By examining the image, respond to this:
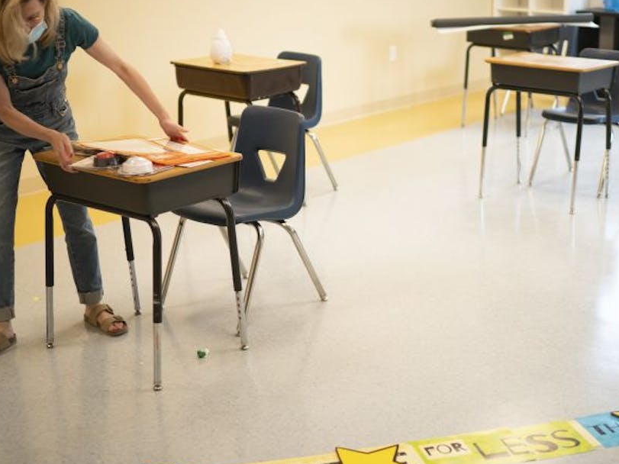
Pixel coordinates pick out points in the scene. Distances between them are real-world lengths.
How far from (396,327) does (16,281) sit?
1.82 metres

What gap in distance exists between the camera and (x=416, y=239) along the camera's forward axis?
5.12 m

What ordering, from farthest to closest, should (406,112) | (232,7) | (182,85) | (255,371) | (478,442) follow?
1. (406,112)
2. (232,7)
3. (182,85)
4. (255,371)
5. (478,442)

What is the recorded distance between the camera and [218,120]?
727 cm

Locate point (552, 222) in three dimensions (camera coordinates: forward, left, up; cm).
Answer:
(533, -130, 5)

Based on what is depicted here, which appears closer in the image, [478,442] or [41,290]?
[478,442]

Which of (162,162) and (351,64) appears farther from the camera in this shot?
(351,64)

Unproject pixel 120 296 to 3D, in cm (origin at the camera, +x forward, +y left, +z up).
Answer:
(451, 83, -28)

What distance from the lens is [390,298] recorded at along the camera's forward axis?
4.37 metres

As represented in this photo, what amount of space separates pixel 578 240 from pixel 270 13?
10.9ft

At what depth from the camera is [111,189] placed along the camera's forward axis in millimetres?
3525

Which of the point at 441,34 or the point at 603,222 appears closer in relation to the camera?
the point at 603,222

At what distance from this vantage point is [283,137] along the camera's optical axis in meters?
4.18

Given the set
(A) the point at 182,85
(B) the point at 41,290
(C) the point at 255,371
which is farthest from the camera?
(A) the point at 182,85

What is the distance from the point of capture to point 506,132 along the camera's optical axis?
751cm

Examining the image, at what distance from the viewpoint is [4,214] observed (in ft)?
12.5

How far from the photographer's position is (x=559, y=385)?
11.5ft

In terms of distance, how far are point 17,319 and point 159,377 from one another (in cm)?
97

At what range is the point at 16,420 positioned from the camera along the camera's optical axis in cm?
345

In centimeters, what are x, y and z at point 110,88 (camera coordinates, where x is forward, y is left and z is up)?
(650, 126, 91)

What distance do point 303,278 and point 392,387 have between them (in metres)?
1.19

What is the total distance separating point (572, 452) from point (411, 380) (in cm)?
70

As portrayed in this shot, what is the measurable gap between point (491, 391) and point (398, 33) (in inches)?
218
